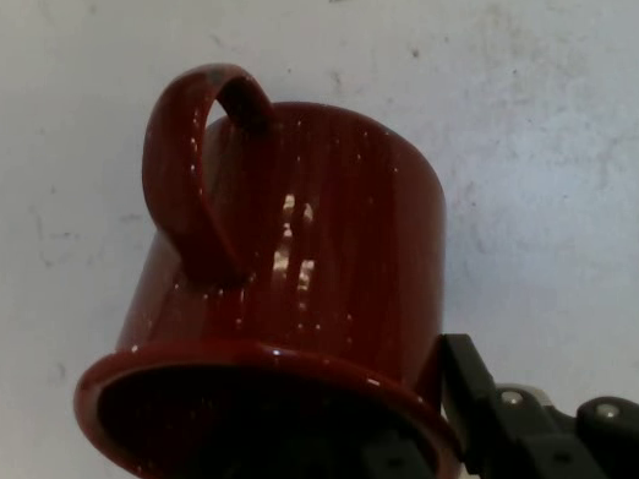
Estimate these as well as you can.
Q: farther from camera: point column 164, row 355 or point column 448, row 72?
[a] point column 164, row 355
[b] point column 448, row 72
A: b
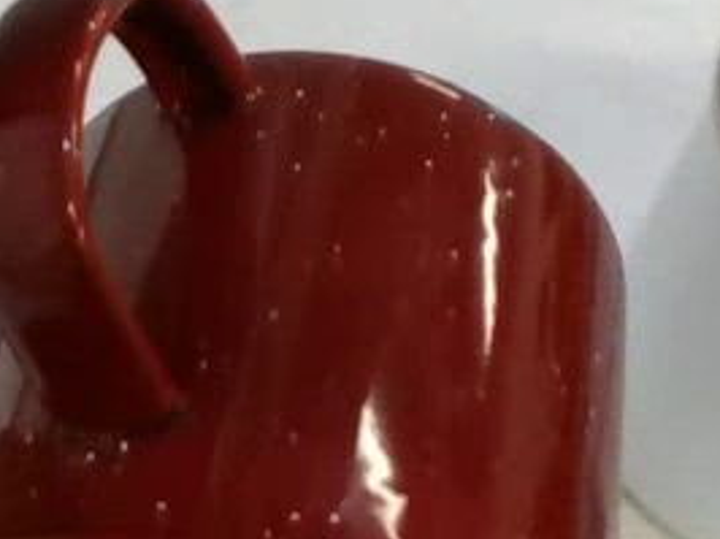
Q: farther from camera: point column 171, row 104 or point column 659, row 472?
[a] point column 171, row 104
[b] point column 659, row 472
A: b
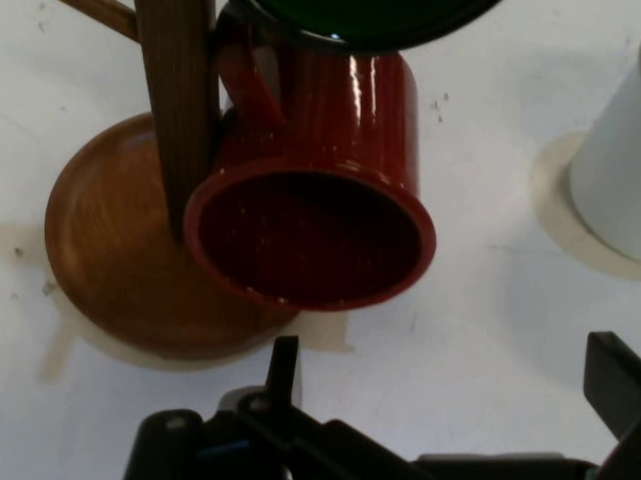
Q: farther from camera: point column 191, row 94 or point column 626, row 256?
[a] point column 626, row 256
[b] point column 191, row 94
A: a
